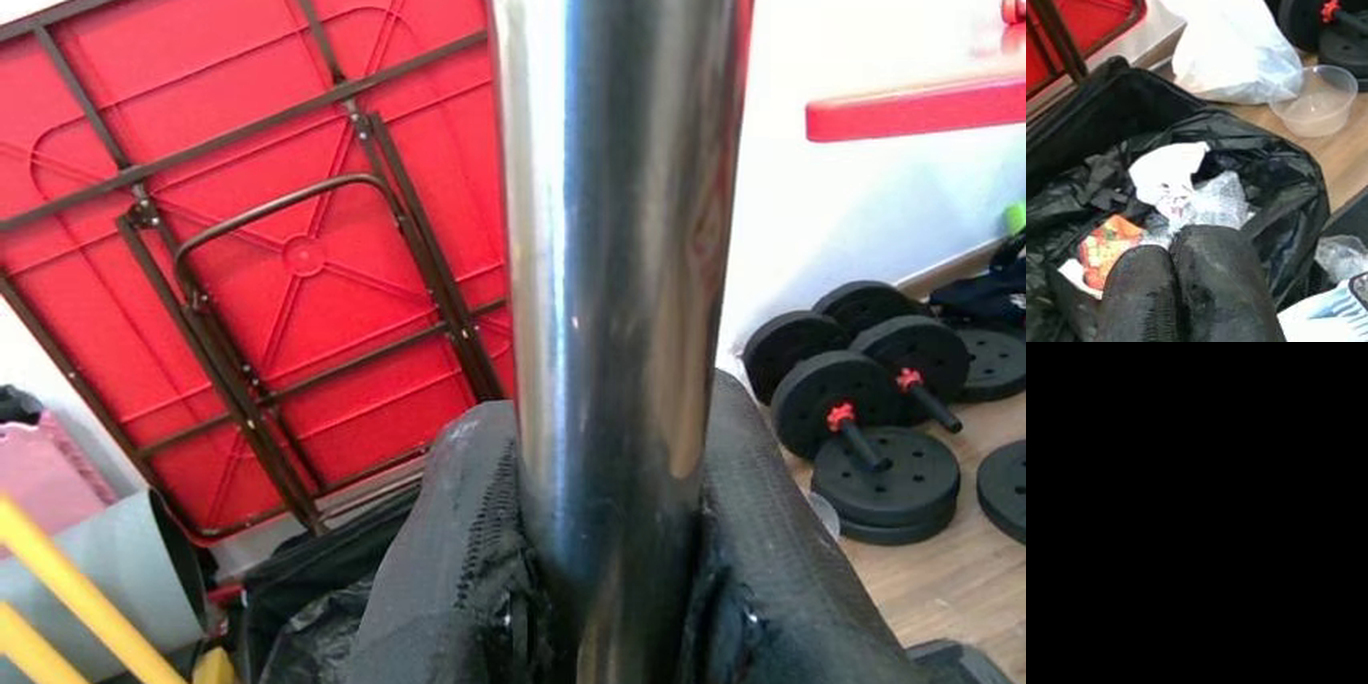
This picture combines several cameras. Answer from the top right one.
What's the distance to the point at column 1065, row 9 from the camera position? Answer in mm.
1185 millimeters
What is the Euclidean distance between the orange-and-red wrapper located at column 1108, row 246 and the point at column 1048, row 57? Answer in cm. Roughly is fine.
48 centimeters
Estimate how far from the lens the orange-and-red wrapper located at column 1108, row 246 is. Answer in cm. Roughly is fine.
91 centimeters
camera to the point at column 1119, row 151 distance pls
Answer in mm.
1018 millimeters
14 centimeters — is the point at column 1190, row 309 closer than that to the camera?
yep
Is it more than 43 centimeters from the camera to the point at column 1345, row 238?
yep
